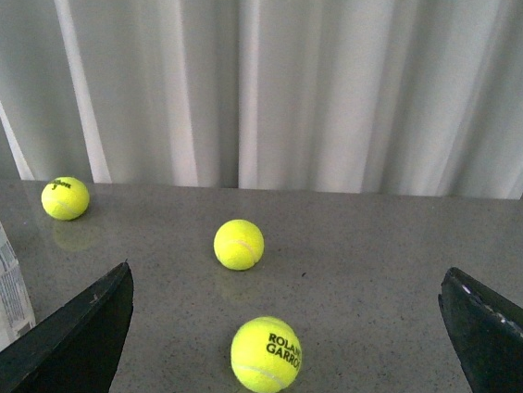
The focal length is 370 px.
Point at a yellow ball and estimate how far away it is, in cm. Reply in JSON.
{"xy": [267, 354], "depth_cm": 32.4}
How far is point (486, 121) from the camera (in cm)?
66.6
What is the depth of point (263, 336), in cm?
33.2
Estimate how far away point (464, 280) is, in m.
0.091
